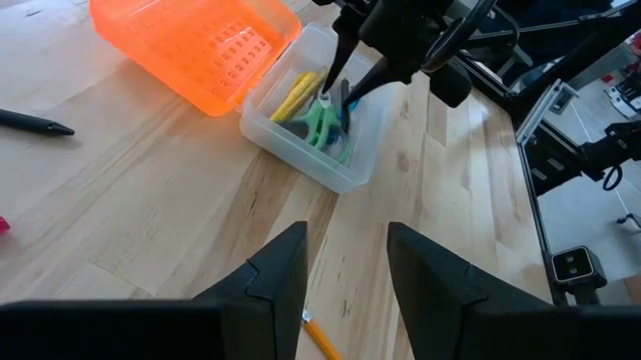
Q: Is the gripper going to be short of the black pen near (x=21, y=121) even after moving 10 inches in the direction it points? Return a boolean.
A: False
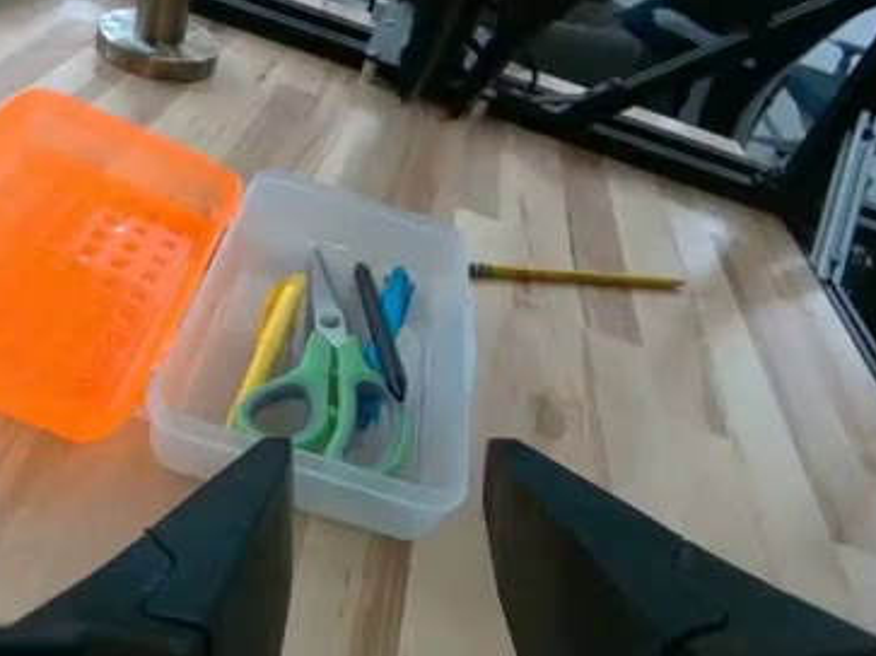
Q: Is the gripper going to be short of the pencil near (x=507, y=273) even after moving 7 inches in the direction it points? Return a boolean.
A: True
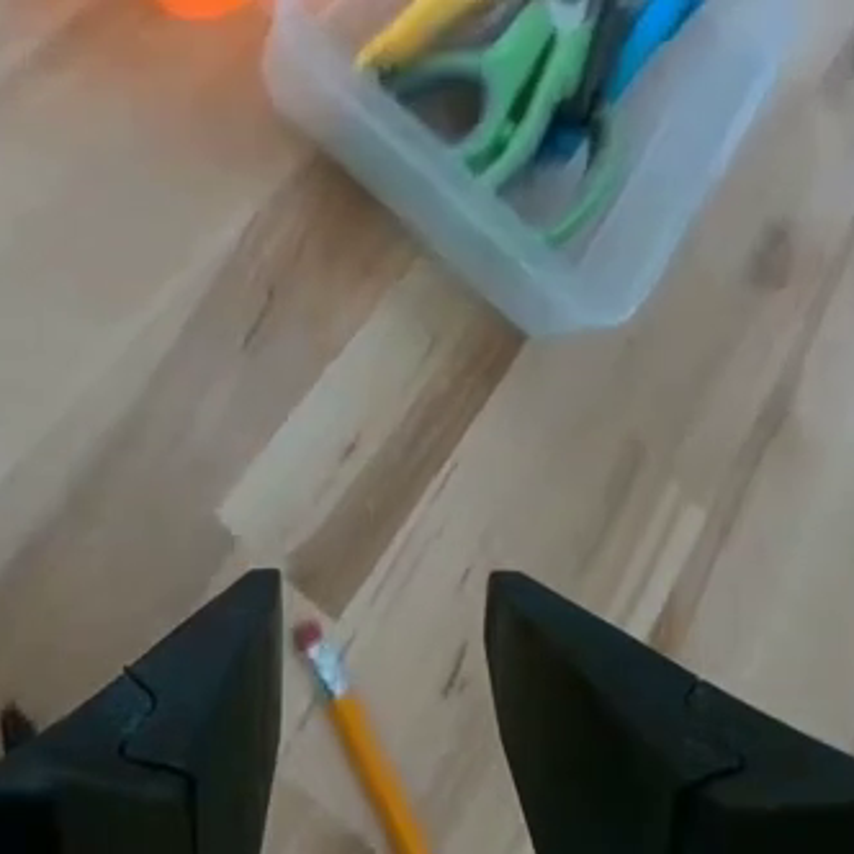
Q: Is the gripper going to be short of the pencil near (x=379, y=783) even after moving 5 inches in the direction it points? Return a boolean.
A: False
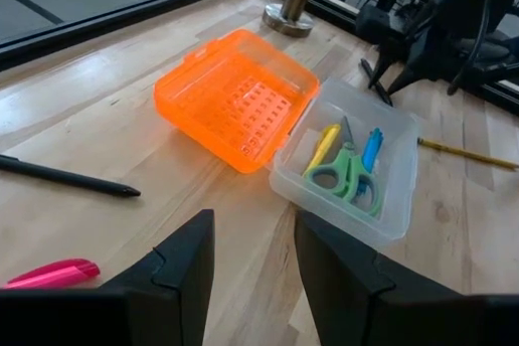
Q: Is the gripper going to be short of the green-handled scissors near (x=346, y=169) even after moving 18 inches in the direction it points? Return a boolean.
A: False
